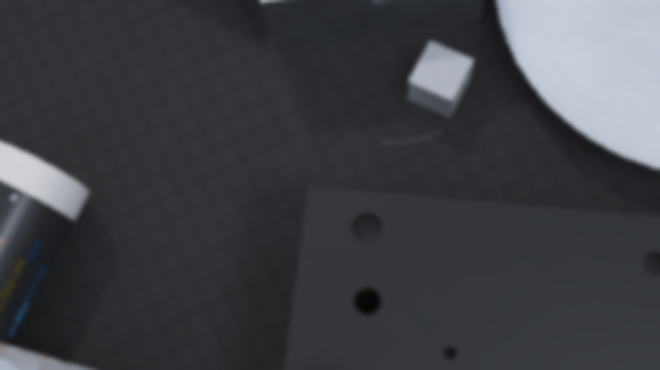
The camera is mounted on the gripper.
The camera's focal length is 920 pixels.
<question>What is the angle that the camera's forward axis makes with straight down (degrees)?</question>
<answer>17</answer>
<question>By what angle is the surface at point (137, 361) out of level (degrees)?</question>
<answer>0</answer>
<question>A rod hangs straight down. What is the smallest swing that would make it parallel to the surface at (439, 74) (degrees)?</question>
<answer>90</answer>
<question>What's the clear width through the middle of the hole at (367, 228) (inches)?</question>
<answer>0.4</answer>
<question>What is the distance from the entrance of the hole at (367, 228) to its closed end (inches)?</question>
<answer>0.2</answer>
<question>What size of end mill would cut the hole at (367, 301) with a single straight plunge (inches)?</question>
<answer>0.4</answer>
